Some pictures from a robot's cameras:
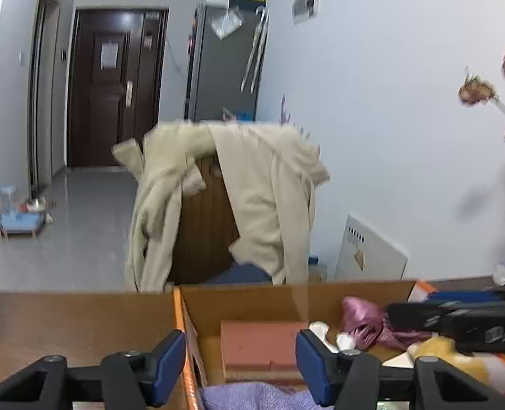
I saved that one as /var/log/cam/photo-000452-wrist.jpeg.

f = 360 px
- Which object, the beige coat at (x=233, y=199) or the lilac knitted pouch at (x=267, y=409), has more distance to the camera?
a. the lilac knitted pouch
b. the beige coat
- b
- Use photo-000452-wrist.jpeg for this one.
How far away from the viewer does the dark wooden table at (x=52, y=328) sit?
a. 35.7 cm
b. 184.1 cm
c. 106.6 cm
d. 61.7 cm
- a
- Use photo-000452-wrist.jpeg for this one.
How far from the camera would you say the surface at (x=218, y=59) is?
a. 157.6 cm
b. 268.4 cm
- b
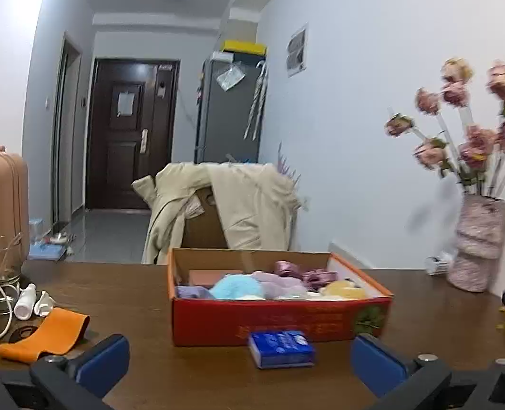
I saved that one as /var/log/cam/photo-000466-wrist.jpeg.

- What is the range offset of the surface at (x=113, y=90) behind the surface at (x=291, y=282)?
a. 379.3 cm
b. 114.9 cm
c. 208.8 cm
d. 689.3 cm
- a
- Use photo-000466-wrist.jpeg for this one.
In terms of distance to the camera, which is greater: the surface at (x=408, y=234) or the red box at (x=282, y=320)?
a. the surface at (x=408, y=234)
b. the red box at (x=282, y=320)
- a
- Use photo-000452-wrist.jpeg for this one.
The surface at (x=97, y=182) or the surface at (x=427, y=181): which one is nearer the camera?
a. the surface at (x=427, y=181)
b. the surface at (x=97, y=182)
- a
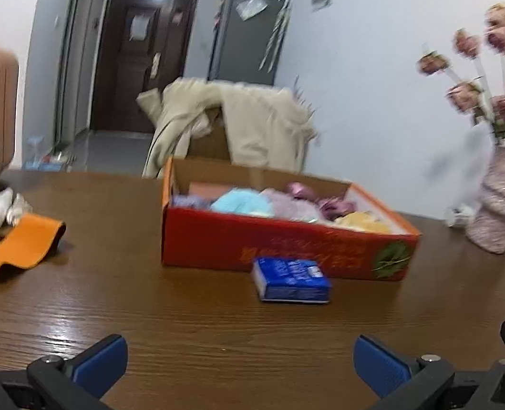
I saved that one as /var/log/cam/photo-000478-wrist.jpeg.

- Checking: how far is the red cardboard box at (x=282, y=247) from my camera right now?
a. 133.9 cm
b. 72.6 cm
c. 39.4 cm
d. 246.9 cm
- c
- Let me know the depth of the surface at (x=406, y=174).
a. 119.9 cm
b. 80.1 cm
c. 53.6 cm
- a
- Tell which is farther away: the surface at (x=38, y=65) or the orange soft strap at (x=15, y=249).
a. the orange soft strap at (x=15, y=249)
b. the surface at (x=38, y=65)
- b
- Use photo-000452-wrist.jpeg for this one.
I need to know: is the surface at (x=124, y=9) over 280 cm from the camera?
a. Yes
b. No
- a
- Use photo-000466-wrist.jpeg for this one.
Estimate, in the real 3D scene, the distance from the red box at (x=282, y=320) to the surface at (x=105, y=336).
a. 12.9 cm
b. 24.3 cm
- b
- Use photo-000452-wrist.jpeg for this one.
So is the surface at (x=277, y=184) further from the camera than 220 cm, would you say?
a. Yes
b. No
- b
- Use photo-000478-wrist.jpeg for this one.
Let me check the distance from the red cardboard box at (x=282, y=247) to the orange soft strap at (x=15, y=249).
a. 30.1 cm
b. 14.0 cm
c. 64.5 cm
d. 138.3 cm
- a
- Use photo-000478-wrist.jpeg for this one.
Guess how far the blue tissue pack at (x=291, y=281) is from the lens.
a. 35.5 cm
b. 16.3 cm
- a
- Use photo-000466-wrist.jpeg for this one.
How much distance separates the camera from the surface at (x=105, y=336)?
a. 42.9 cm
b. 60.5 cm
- a
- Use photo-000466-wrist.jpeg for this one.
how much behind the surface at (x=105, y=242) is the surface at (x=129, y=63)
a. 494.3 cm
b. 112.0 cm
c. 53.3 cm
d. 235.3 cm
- b
